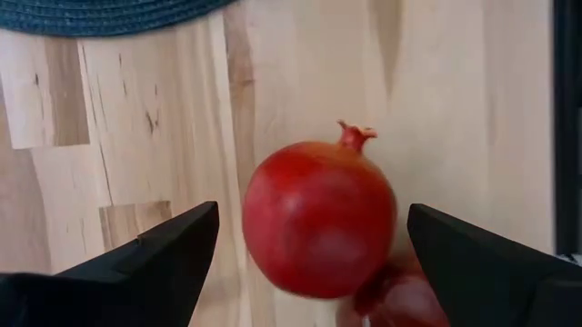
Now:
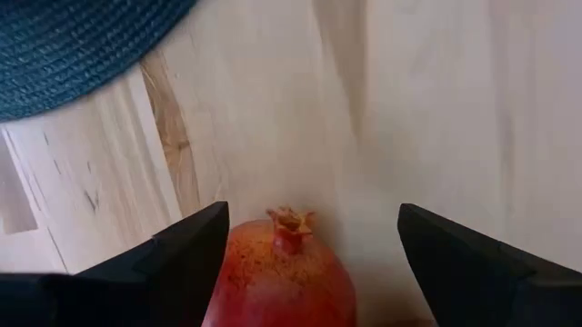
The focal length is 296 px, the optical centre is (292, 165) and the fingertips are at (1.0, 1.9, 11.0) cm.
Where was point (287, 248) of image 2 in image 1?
[354, 144]
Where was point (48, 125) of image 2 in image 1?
[126, 47]
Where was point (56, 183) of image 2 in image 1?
[120, 101]
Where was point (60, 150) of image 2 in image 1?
[131, 71]
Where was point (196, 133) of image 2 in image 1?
[260, 75]
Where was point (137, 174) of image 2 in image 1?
[201, 103]
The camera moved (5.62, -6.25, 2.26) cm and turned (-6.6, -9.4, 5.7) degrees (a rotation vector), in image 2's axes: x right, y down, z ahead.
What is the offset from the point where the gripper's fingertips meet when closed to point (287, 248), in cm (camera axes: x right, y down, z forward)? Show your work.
In image 1: (354, 144)
Lens distortion: small
With the camera's turn undone = (354, 144) rotated by (6.6, 9.4, -5.7) degrees = (404, 98)
Disparity in y = 98 - 248 = -150 px
Pixels from centre = 98 - 165 = -67 px
Depth = (focal length * move down - pixels from centre * move ahead) / disparity = (296 * (-6.25) - (-67) * 2.26) / (-150) = (-1850 - (-151.42)) / (-150) = -1698.58 / (-150) = 11.3 cm
Right of the camera = (x - centre x) * depth / focal length = (287 - 292) * 11.3 / 296 = -0.2 cm
Down from the camera = (y - centre y) * depth / focal length = (248 - 165) * 11.3 / 296 = 3.2 cm
Offset = (right, down, depth) - fingertips = (-0.2, 3.2, 11.3) - (1.0, 1.9, 11.0) = (-1.2, 1.3, 0.3) cm
Would closing now pinch that exact spot? maybe
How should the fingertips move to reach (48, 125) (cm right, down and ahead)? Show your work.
In image 1: (126, 47)
Lens distortion: small
With the camera's turn undone = (126, 47) rotated by (6.6, 9.4, -5.7) degrees = (167, 31)
Disparity in x = 167 - 48 = 119 px
Pixels from centre = 167 - 292 = -125 px
Depth = (focal length * move right - pixels from centre * move ahead) / disparity = (296 * 5.62 - (-125) * 2.26) / 119 = (1663.52 - (-282.5)) / 119 = 1946.02 / 119 = 16.4 cm
Right of the camera ≈ -13.8 cm
Down from the camera ≈ -2.2 cm
Offset = (right, down, depth) - fingertips = (-13.8, -2.2, 16.4) - (1.0, 1.9, 11.0) = (-14.8, -4.1, 5.4) cm
Would closing now pinch that exact spot? no
